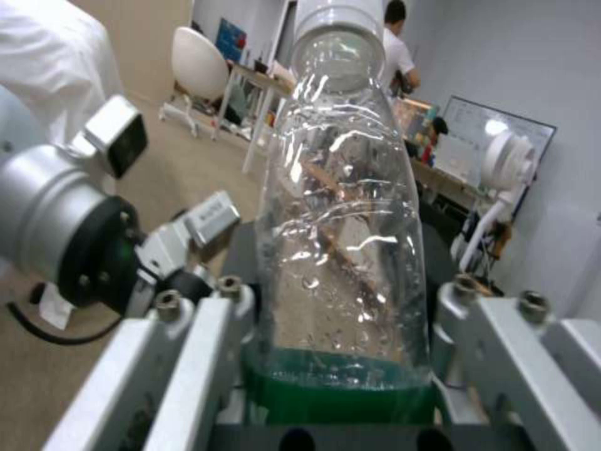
> the spot at pixel (x=465, y=156) further from lens than the spot at pixel (x=131, y=41)
Answer in JSON.
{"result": false}
> Depth-wise, which is further back, the spot at pixel (x=438, y=67) or the spot at pixel (x=49, y=37)? Answer in JSON.
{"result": "spot at pixel (x=438, y=67)"}
> how far is the spot at pixel (x=438, y=67) from the spot at pixel (x=49, y=37) in real life
Give it in feet. Answer in JSON.
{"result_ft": 17.9}
> Could you estimate how far the spot at pixel (x=469, y=53) is from the camera? Give it in feet. Answer in JSON.
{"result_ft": 15.3}
> Camera distance of the spot at pixel (x=211, y=62)? Give it in feet. Answer in JSON.
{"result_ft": 10.4}
> Tell me the distance from the camera to the spot at pixel (x=124, y=63). Give it in feet. Answer in JSON.
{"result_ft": 11.3}
